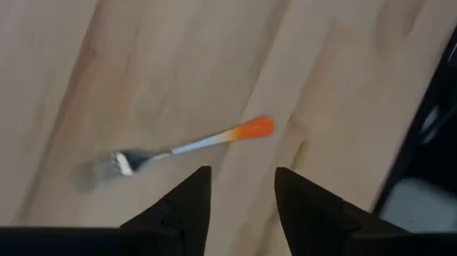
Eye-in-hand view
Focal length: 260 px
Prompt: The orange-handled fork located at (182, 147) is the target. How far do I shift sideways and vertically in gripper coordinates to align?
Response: left by 1.8 inches, down by 1.2 inches

